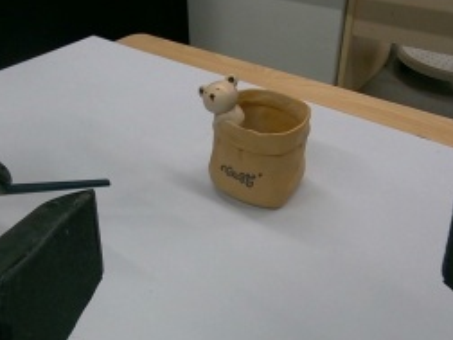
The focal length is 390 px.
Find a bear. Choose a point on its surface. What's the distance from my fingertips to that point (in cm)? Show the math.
Where the fingertips would meet: at (267, 204), depth: about 11.2 cm
Bear: at (220, 92), depth: about 28.8 cm
Ahead = object depth - fingertip depth = 28.8 - 11.2 = 17.6 cm
Right of the fingertips: about -2.1 cm
Down from the fingertips: about -7.2 cm
Distance = sqrt(ahead^2 + right^2 + down^2) = sqrt(17.6^2 + (-2.1)^2 + (-7.2)^2) = 19.1 cm
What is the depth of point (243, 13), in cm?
164.4
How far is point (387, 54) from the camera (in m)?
1.937
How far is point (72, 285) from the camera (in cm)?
7.8
